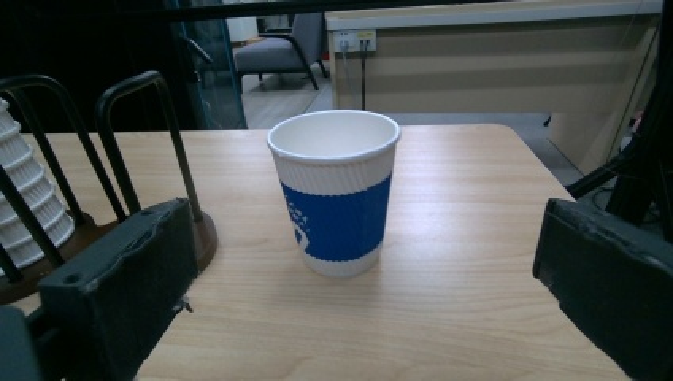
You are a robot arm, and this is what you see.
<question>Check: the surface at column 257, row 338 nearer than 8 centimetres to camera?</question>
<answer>No.</answer>
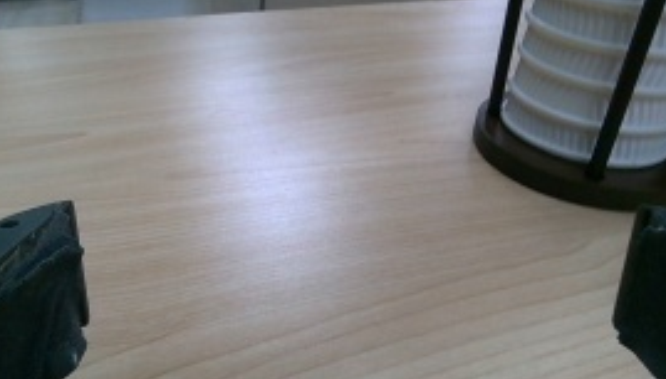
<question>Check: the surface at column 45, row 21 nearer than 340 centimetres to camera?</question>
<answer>Yes.</answer>
